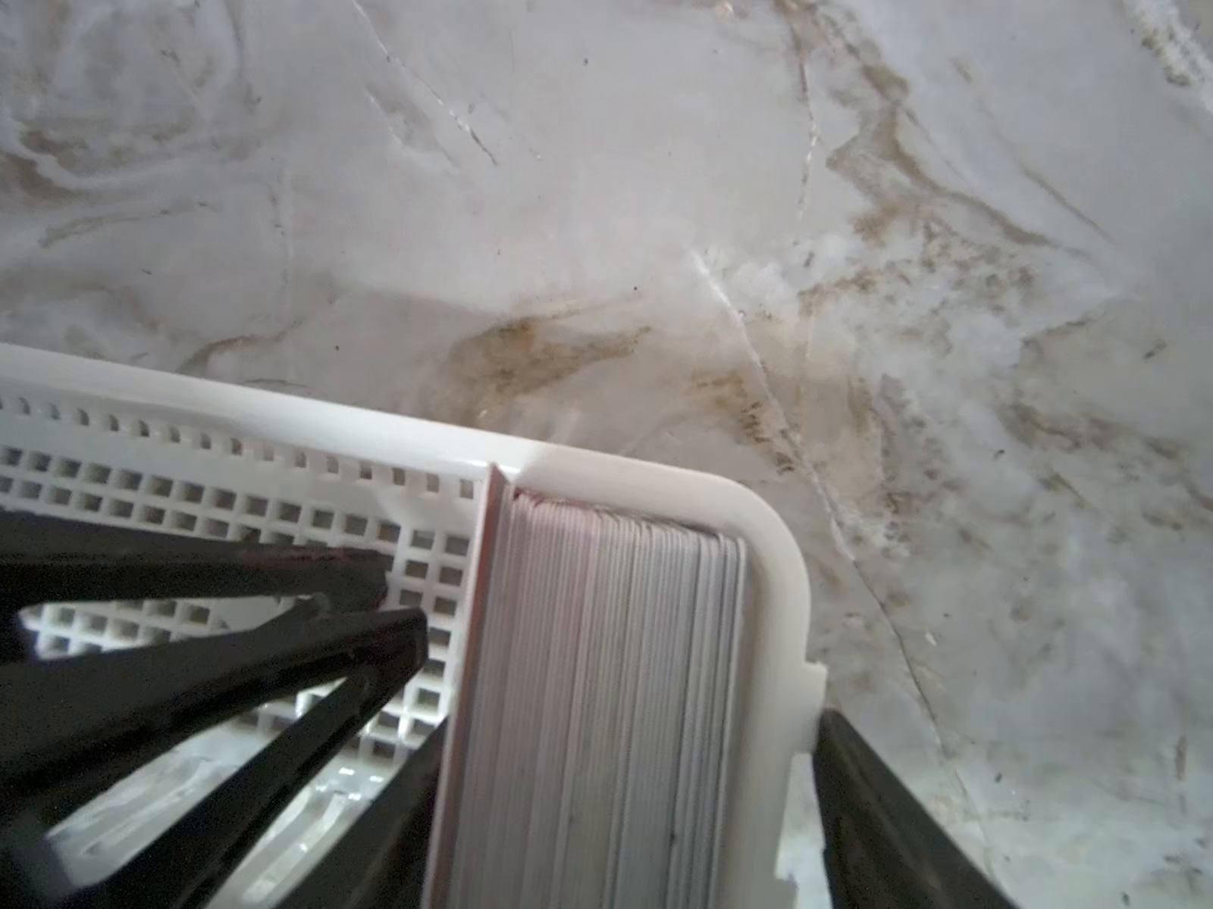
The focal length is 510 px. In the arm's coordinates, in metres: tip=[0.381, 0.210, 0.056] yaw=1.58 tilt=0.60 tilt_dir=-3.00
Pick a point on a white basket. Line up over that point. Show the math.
White basket: pixel (56, 433)
Going straight down, the gripper lands at: (638, 743)
Gap right in the picture ≈ -0.171 m
Gap up in the picture ≈ 0.063 m
Picture right, in the arm's axes = (cos(yaw), sin(yaw)) = (cos(1.58), sin(1.58)) = (-0.009, 1.000)
Picture up, in the arm's axes = (-sin(yaw), cos(yaw)) = (-1.000, -0.009)
Move = gap right · picture right + gap up · picture up = -0.171 · (-0.009, 1.000) + 0.063 · (-1.000, -0.009) = (-0.061, -0.172) m
New position = tip + move = (0.381, 0.210) + (-0.061, -0.172) = (0.320, 0.038) m
Distance to move = √((-0.061)² + (-0.172)²) = 0.182 m
Already lined up (within 0.02 m)? 0.182 ≥ 0.02, so no
